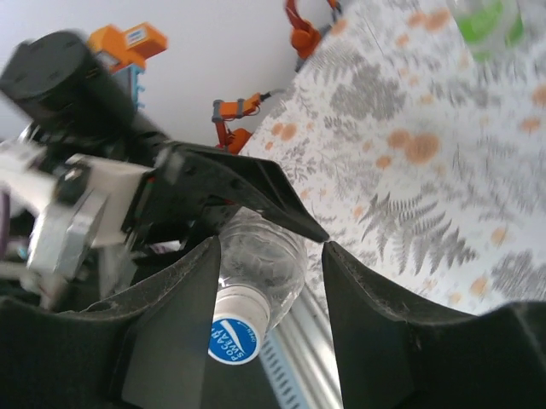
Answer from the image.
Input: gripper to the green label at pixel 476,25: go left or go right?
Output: right
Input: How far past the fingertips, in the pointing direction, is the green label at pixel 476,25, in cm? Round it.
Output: ~31 cm
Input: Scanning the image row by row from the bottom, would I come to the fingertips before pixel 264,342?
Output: no
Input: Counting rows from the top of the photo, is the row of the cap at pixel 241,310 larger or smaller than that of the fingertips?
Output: larger
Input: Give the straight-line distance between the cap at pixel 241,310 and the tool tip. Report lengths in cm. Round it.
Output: ~3 cm
